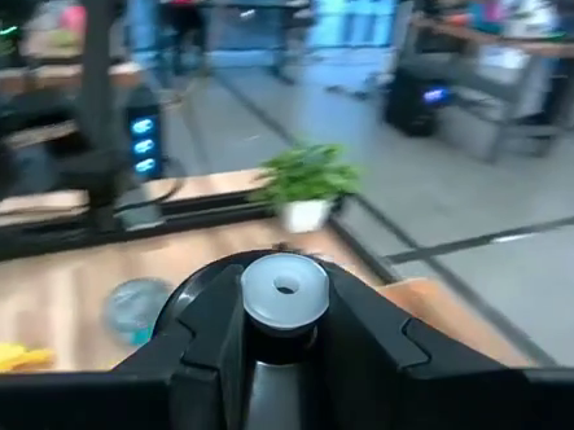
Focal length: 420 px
> Tell me the distance between the camera and the round pale cap at (x=285, y=293). Use centimetres.
9 cm.
> How far is the point at (x=504, y=77) from where the picture was taken? Use centimetres.
321 cm.
> I need the actual distance from the point at (x=239, y=400) to the point at (x=136, y=181), not the on-screen one. Use centimetres.
70 cm.
> The point at (x=568, y=64) is how far from the camera? Use centimetres.
333 cm.
> Is the point at (x=456, y=159) further away from the camera than the point at (x=136, y=181)?
Yes.
